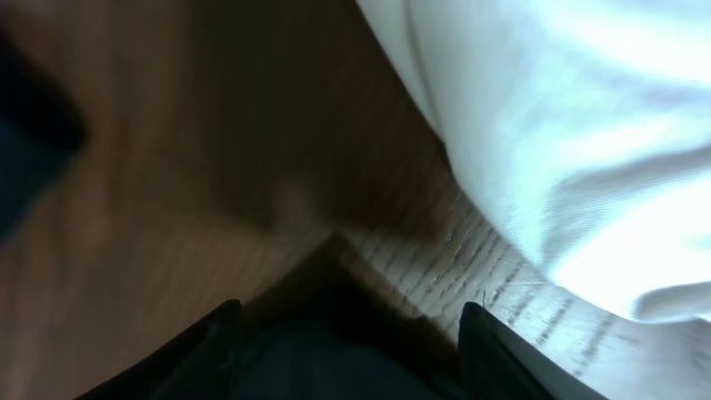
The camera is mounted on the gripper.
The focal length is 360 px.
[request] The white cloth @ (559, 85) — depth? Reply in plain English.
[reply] Judging by eye, the white cloth is 0.089 m from the camera.
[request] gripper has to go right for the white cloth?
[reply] yes
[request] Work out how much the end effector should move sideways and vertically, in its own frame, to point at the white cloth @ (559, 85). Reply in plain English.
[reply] To line the gripper up with the white cloth @ (559, 85) in its own frame, it should move 0.052 m to the right and 0.060 m up.
